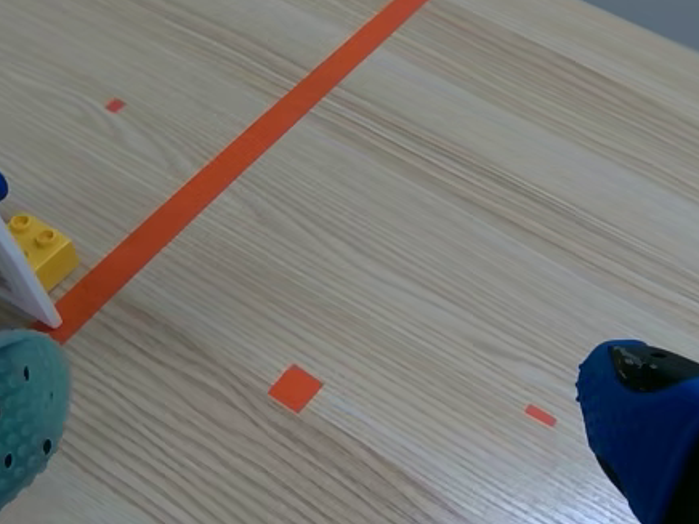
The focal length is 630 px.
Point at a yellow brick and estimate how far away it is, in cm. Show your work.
Pixel: (47, 249)
Opposite edges: (26, 214), (65, 276)
Size in the image = √((65 − 26)² + (276 − 214)²) = 73 px
Actual size ≈ 3.6 cm
Distance from the camera = focal length × actual size / size in the image = 630 × 3.6 / 73 = 31.1 cm
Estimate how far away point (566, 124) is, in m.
0.410
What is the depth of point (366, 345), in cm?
31.8
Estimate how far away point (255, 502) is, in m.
0.276
